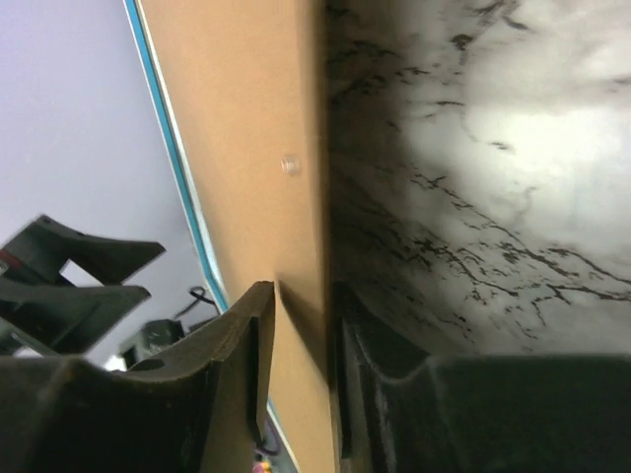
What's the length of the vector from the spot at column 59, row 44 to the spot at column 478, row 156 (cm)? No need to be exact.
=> Approximately 71 centimetres
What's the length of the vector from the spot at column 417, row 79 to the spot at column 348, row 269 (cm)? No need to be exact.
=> Approximately 8 centimetres
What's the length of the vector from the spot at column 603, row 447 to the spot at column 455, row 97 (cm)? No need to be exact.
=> Approximately 7 centimetres
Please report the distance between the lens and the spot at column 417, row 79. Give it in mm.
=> Approximately 90 millimetres
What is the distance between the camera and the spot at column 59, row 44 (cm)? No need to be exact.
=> Approximately 58 centimetres
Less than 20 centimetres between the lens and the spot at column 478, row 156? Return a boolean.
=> True
